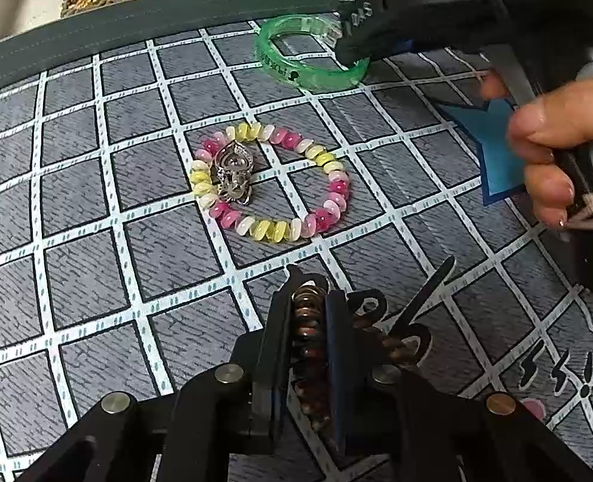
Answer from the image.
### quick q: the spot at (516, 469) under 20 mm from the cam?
No

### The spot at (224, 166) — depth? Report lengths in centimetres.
Around 16.3 cm

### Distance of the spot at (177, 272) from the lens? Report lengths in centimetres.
Around 13.9 cm

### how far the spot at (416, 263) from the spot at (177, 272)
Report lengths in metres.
Around 0.101 m

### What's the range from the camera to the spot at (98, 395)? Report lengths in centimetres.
Around 11.0 cm

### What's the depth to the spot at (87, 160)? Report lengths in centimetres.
Around 15.8 cm

